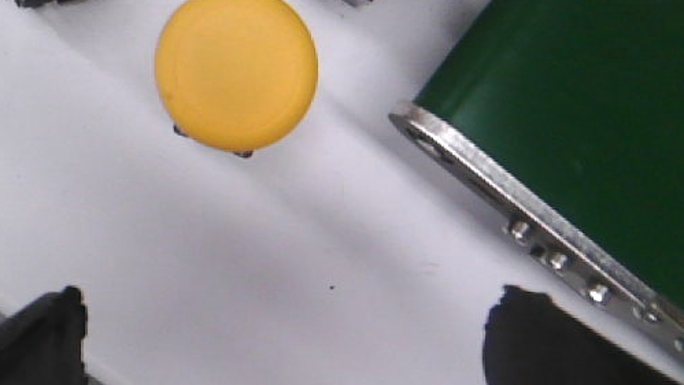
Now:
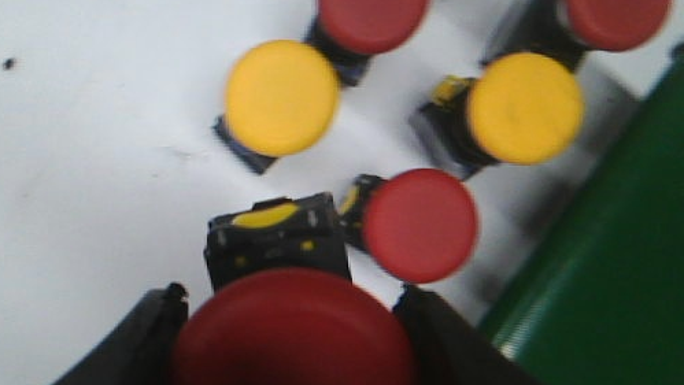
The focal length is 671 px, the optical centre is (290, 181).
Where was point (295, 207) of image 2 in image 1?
moved
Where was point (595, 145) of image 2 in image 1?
out of view
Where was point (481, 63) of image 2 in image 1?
out of view
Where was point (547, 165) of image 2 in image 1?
out of view
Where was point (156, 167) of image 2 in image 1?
out of view
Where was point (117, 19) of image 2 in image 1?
out of view
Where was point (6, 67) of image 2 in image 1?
out of view
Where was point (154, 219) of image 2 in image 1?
out of view
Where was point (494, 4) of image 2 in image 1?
out of view
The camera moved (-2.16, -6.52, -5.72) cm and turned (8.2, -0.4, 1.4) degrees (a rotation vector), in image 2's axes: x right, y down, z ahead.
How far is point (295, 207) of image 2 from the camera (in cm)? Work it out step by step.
Same point in image 1: it moved, so can't triangulate
Estimated depth ≈ 13.9 cm
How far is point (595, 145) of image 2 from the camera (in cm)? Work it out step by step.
Same point in image 1: out of view, so can't triangulate
Estimated depth ≈ 30.5 cm
